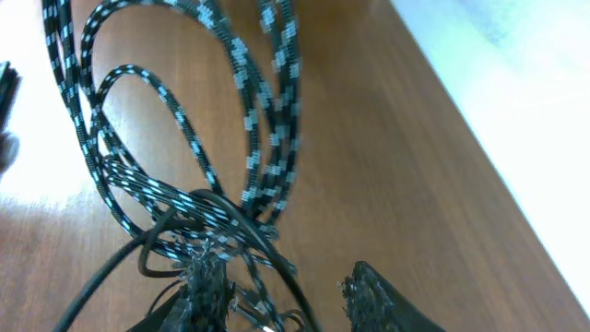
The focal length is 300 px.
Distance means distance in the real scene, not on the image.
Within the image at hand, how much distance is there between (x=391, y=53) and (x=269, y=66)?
0.285 meters

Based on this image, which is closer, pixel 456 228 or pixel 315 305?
pixel 315 305

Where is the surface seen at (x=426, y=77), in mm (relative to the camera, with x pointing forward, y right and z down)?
(631, 284, -187)

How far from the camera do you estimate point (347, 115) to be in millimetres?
523

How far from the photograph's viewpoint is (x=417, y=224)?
429mm

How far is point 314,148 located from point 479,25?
0.381 m

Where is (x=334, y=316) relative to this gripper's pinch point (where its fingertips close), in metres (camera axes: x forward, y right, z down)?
(0.246, 0.048, 0.139)

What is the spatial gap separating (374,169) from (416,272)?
0.523 ft

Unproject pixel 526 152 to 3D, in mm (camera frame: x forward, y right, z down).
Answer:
(467, 370, -20)

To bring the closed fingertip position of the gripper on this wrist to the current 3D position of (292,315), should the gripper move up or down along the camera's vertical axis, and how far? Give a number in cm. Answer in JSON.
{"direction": "down", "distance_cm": 13.2}

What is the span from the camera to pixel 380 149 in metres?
0.494

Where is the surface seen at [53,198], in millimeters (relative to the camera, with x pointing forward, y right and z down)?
(353, -284, 40)

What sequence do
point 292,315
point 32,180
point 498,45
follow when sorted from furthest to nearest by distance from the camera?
point 498,45
point 32,180
point 292,315

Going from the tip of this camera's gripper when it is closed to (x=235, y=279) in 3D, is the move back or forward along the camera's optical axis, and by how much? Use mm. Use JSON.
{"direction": "forward", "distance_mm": 248}

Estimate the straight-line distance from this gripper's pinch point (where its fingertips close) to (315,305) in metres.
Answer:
0.281

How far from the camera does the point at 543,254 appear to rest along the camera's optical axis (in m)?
0.442

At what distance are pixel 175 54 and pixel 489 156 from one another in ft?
1.921

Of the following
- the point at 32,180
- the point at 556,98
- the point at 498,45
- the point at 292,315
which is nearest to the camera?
the point at 292,315

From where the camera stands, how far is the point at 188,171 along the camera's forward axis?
407mm

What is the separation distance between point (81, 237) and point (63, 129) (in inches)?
6.49

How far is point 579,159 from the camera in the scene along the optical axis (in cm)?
40.2

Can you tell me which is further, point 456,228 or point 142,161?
point 456,228

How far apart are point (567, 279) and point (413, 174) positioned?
25.5 cm

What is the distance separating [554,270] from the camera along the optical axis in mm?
431

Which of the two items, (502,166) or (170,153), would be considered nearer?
(170,153)

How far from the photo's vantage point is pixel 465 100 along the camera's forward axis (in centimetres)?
57.4

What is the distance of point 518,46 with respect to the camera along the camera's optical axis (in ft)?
1.538
